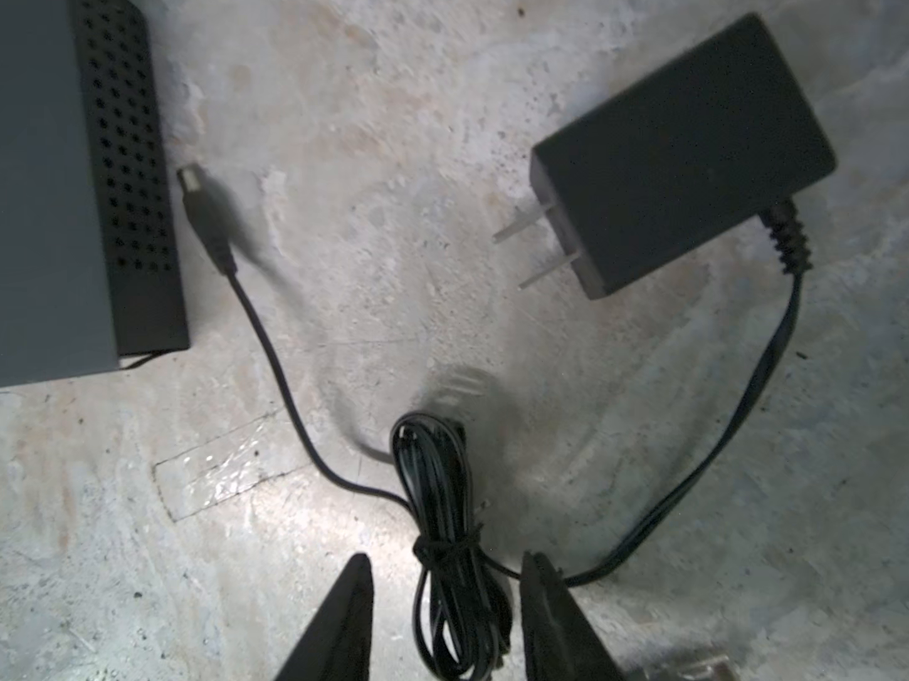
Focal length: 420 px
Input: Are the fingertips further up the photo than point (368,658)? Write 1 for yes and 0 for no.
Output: 1.
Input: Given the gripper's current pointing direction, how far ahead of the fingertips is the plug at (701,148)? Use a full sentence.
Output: The fingertips would draw level with the plug at (701,148) after a forward move of 1.3 in.
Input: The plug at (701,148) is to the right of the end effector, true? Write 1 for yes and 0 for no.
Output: 1
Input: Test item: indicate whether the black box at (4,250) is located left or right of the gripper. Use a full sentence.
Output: To line up with the black box at (4,250), the gripper must shift left.
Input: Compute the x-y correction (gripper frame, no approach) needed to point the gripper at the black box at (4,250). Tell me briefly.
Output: Shift 4.6 in to the left and 2.2 in up.
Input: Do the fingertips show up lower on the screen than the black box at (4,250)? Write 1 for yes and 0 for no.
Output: 1.
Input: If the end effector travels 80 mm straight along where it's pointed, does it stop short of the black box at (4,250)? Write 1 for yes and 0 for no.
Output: 0
